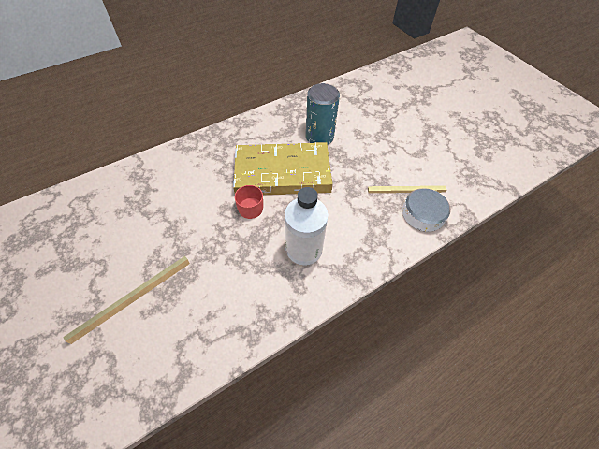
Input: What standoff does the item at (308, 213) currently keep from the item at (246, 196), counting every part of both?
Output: 7.8cm
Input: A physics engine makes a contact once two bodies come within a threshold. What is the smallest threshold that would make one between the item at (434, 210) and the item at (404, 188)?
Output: 1.3cm
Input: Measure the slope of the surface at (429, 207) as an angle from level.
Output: 0 degrees
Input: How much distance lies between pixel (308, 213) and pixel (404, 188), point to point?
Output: 29.0cm
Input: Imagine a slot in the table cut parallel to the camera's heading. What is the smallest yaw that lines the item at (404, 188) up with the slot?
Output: 87 degrees
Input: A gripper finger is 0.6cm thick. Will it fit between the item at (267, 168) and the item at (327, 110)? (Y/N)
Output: Y
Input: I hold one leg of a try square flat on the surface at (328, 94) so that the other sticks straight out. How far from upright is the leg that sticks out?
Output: 1 degree
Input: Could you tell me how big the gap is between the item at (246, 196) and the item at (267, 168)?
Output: 0.6cm
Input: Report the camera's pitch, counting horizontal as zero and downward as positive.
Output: 57 degrees
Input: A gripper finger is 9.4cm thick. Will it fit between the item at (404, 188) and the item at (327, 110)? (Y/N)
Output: Y
